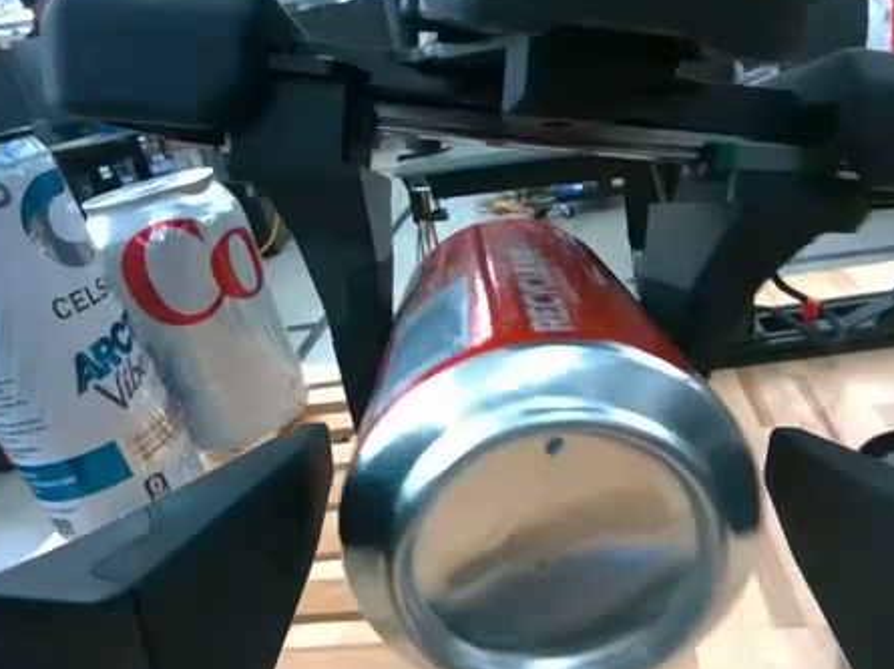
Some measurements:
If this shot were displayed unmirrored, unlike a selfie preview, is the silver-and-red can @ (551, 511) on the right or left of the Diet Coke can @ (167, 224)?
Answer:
right
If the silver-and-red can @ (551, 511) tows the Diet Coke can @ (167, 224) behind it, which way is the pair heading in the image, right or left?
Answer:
right
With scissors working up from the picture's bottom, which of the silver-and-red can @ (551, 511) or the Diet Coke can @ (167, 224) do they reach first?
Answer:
the silver-and-red can
